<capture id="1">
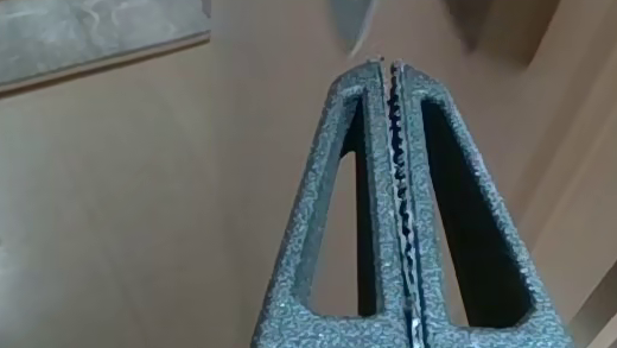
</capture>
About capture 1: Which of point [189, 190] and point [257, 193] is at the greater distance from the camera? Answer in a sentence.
In terms of distance to the camera, between point [189, 190] and point [257, 193] the larger belongs to point [189, 190].

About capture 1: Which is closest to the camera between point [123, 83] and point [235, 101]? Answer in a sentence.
For point [123, 83] versus point [235, 101], closer to the camera is point [235, 101].

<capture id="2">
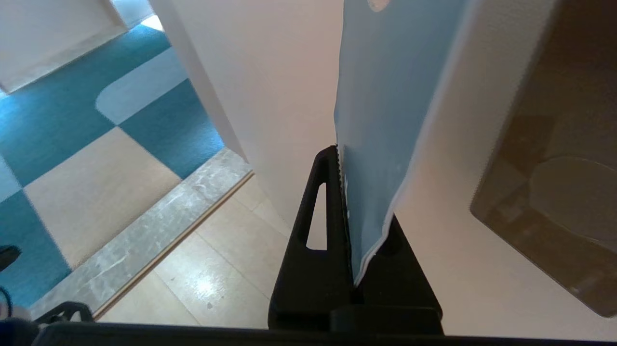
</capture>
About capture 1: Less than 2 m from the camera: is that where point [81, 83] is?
yes

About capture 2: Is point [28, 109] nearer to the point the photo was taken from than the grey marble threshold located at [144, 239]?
no

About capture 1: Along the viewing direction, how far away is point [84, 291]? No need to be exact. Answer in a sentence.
The depth of point [84, 291] is 1.1 m.

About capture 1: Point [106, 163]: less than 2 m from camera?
yes

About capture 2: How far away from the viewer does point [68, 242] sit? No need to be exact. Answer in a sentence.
Looking through the camera, point [68, 242] is about 1.3 m away.

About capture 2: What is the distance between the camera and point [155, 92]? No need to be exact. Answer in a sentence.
The distance from the camera to point [155, 92] is 1.9 m.

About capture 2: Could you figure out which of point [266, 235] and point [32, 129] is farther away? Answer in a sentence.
When point [266, 235] and point [32, 129] are compared by camera distance, the farther is point [32, 129].

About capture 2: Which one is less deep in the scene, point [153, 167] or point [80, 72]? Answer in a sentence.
Looking at point [153, 167] and point [80, 72], the camera sits closer to point [153, 167].

